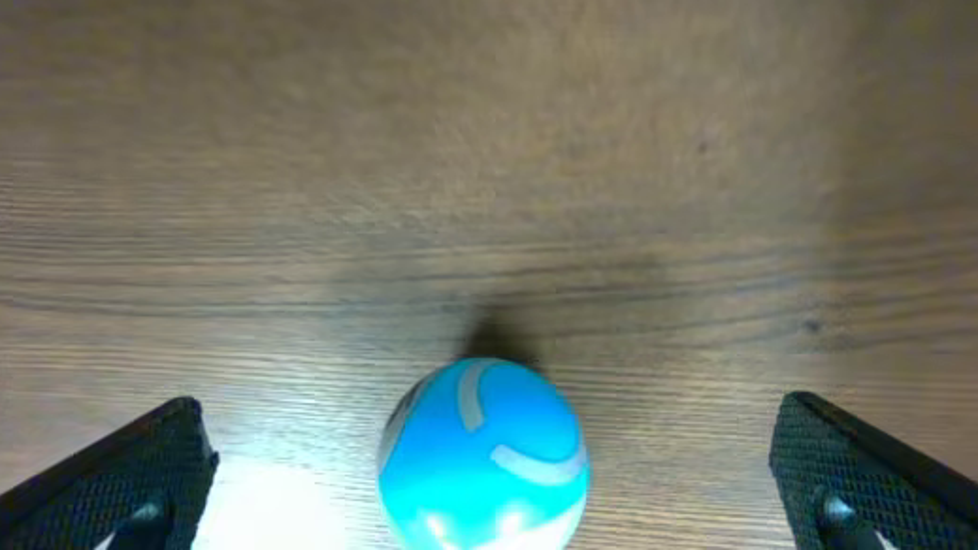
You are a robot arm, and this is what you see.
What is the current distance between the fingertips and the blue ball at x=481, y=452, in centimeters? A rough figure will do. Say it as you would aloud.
Six centimetres.
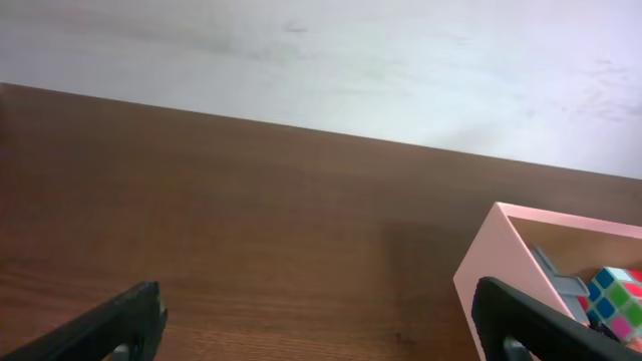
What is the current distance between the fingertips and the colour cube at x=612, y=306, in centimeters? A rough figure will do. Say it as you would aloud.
Thirty-four centimetres.
